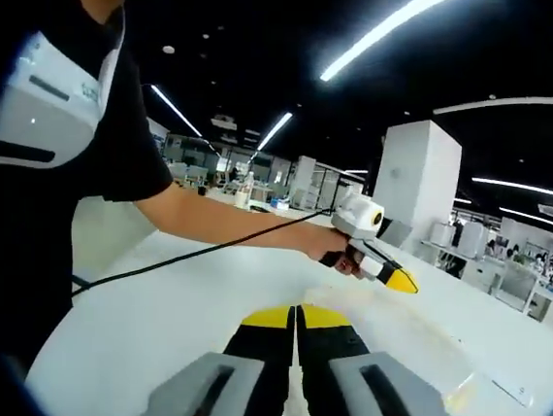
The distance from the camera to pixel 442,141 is 2.38 metres.
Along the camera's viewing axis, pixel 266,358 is 0.06 metres out.
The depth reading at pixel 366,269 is 0.27 metres.
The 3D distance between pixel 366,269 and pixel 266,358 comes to 0.25 metres.
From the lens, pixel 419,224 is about 2.43 metres away.
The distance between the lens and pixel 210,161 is 5.97 metres.
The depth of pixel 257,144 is 5.85 metres.
